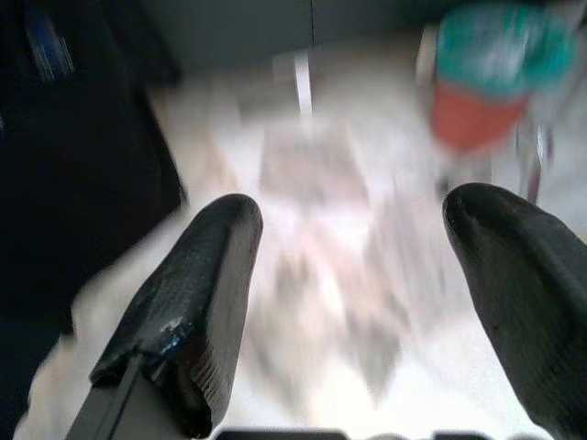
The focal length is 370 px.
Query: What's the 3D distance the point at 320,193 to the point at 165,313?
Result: 0.90 m
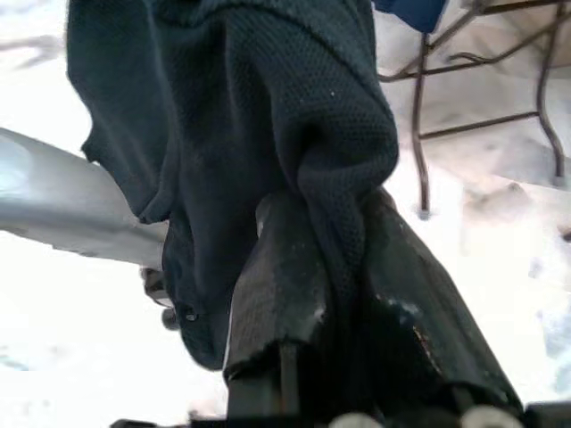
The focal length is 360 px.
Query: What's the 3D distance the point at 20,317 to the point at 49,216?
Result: 0.73 m
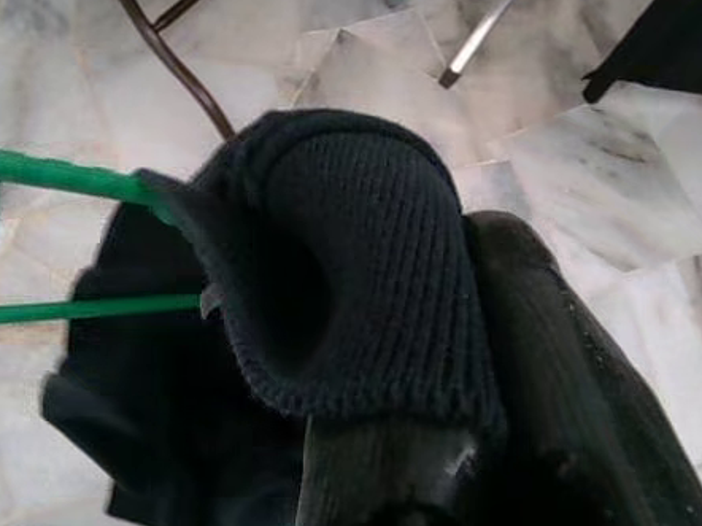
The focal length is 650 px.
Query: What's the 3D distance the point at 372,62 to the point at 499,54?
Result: 0.25 m
